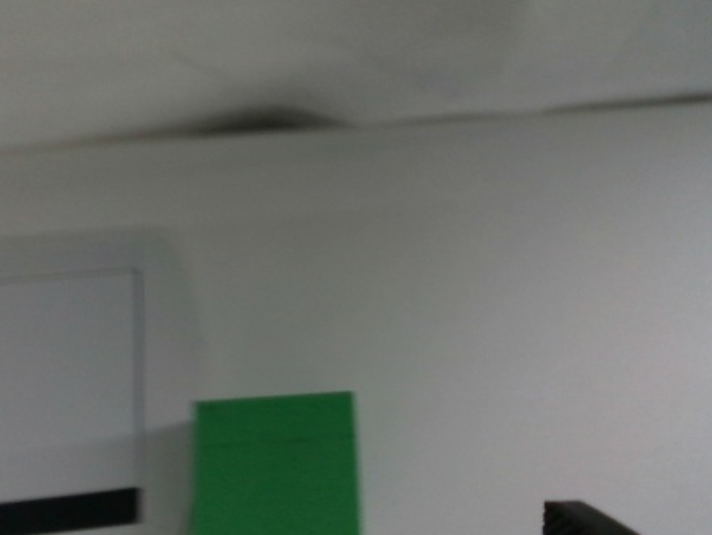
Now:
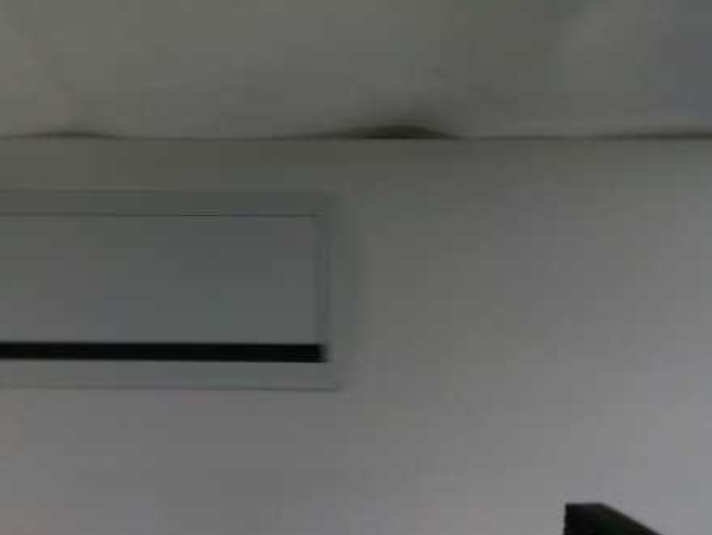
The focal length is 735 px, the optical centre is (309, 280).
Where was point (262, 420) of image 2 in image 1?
out of view
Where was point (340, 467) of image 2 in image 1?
out of view
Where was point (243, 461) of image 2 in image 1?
out of view
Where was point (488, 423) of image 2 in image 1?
out of view
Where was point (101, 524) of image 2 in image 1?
out of view
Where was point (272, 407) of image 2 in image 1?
out of view
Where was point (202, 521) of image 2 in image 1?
out of view
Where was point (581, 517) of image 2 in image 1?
on the gripper
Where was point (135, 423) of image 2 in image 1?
out of view
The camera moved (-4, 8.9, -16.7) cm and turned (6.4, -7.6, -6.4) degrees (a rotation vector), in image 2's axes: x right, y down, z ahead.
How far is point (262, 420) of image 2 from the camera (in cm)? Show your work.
Same point in image 1: out of view, so can't triangulate
Depth ≈ 41.8 cm
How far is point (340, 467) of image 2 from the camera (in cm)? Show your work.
Same point in image 1: out of view, so can't triangulate
Depth ≈ 40.6 cm
